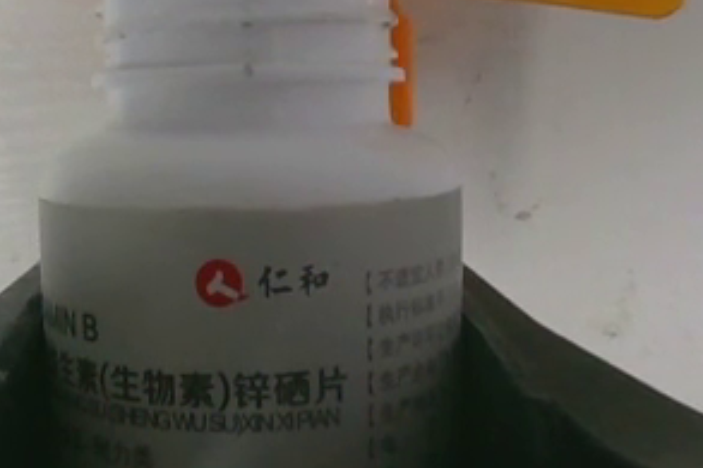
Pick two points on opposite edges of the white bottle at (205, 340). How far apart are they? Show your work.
Real size ≈ 4.5 cm
Edge pixels: (49, 340), (454, 340)
Size in the image = 454 - 49 = 405 px
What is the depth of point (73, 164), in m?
0.101
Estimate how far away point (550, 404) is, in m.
0.082
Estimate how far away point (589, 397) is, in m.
0.085
